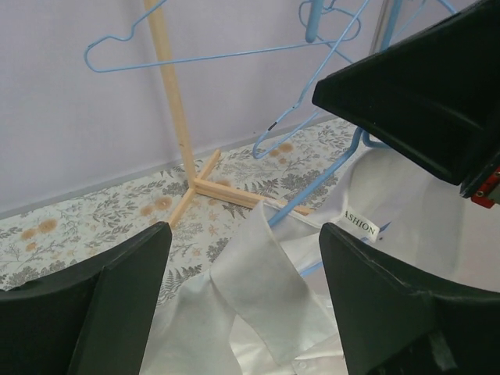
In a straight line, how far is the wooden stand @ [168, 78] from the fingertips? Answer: about 44 centimetres
